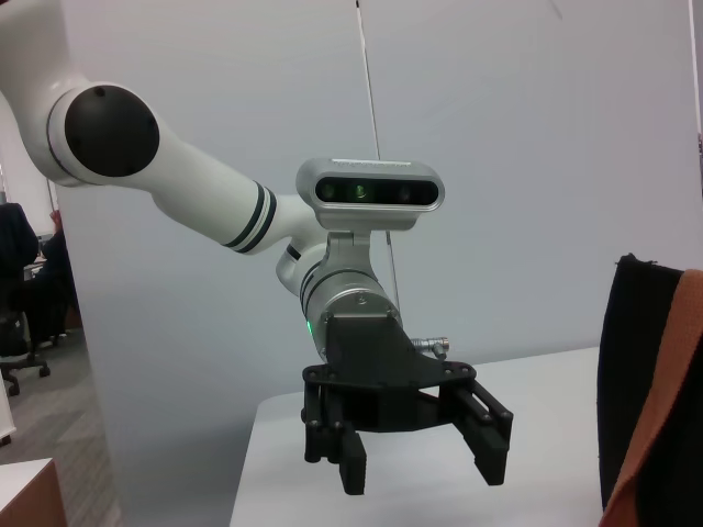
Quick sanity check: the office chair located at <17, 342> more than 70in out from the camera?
Yes.
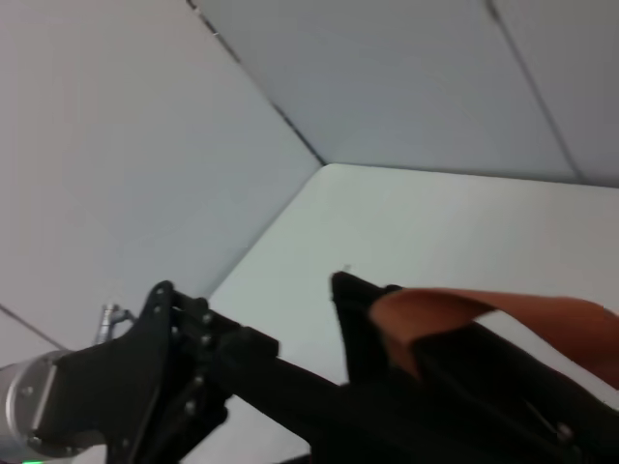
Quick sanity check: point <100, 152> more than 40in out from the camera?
No.
